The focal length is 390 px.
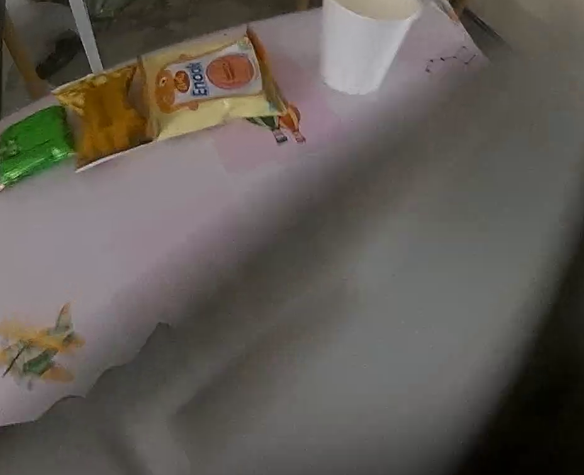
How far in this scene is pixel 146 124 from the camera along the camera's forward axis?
0.241m

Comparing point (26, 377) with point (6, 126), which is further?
point (6, 126)

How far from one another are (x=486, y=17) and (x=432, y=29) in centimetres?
109.2

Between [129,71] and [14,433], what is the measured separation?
26.4 centimetres

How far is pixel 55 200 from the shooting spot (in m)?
0.231

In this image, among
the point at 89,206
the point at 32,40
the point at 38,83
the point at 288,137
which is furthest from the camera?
the point at 32,40

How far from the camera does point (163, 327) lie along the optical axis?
207mm

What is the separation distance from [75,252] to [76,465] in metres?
0.130

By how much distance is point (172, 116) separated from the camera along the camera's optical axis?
24.2cm

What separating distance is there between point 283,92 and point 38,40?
1.044m

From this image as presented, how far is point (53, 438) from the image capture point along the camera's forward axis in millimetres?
168

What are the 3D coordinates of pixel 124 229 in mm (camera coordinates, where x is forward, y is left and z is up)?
(227, 105, 5)

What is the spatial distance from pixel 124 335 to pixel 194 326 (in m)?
0.042

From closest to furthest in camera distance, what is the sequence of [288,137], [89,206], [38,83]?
[89,206], [288,137], [38,83]

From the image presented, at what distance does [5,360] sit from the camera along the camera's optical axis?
0.183 metres

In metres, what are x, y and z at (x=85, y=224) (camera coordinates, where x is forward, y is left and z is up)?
(0.226, 0.135, 0.008)

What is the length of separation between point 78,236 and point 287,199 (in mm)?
139

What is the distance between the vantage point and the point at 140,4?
1.036m

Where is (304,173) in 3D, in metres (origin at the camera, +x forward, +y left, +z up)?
(0.256, -0.008, 0.043)

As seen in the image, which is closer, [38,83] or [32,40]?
[38,83]

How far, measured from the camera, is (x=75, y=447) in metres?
0.166

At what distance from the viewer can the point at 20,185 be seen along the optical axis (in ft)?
0.763
